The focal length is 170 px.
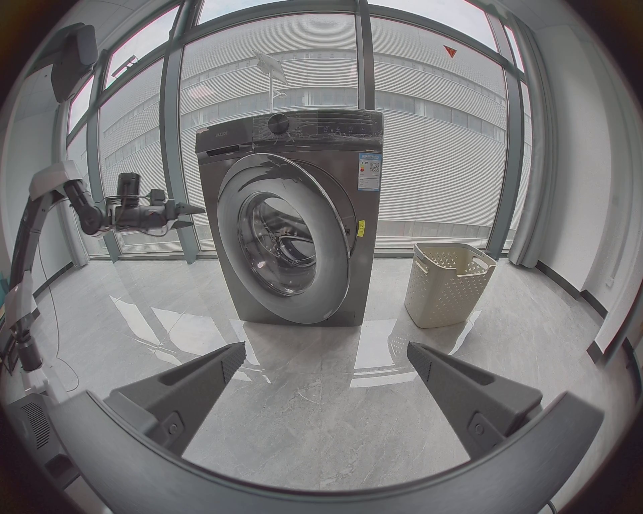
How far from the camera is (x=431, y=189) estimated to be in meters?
1.177

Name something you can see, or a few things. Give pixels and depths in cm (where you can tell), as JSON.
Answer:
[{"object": "curtain", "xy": [537, 187]}, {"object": "basket", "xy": [448, 281], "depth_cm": 59.0}, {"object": "machine", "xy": [294, 228]}]

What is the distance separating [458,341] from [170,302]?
1.625 m

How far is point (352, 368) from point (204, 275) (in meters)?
1.198

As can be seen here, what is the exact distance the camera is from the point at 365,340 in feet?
2.311

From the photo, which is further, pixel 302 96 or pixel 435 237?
pixel 435 237

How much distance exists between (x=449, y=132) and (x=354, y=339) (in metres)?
1.548

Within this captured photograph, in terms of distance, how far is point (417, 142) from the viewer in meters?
1.007

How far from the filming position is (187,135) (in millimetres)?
976

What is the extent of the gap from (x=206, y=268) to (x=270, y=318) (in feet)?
2.894

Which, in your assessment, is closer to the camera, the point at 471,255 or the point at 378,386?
the point at 378,386

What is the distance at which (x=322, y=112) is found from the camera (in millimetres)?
394

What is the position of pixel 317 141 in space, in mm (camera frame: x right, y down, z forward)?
(-14, -316, 424)

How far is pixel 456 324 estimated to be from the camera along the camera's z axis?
0.721 metres

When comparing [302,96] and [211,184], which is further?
[302,96]

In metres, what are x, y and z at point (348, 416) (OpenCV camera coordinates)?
(0.084, 0.508, 0.428)

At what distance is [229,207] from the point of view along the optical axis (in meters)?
0.495

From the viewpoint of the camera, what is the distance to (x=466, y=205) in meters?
1.224
